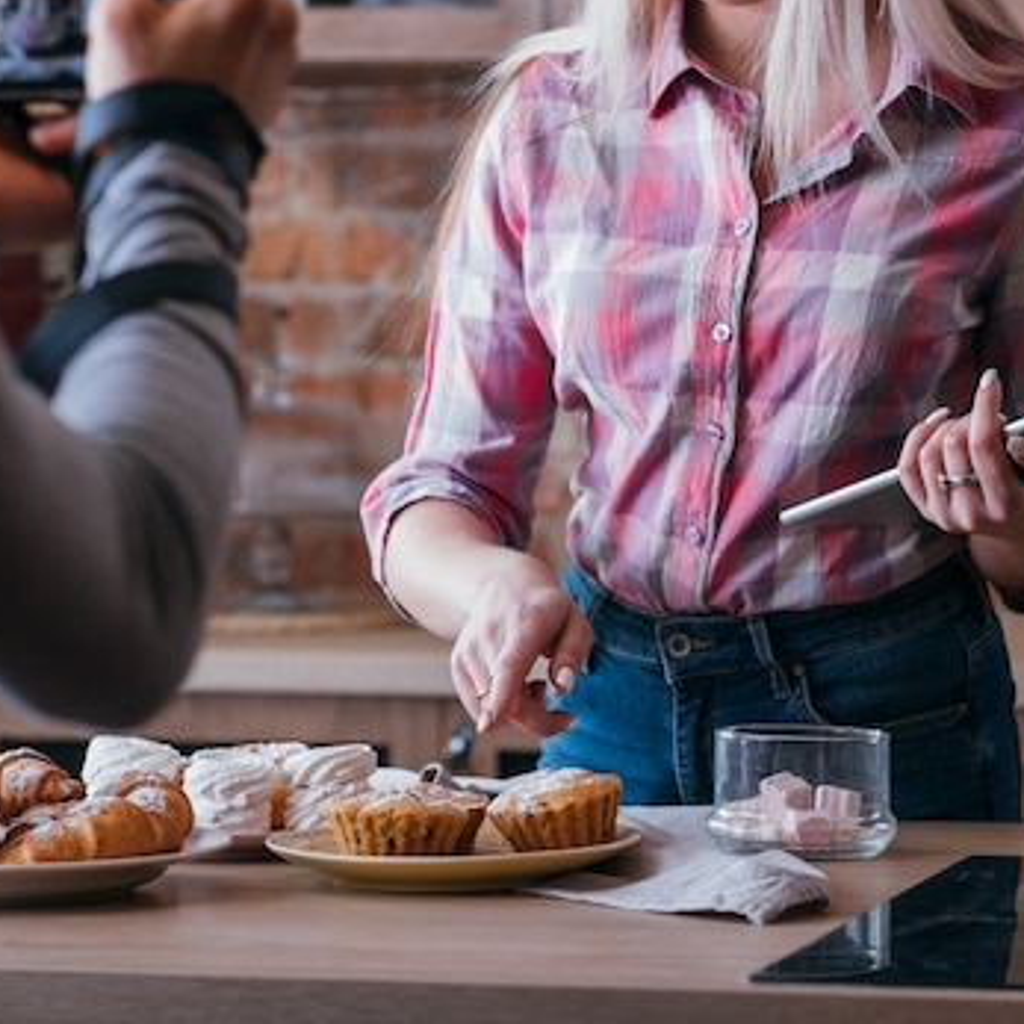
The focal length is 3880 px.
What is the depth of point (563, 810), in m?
2.15
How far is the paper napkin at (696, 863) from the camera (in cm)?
207.5
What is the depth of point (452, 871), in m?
2.11
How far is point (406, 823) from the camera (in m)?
2.13
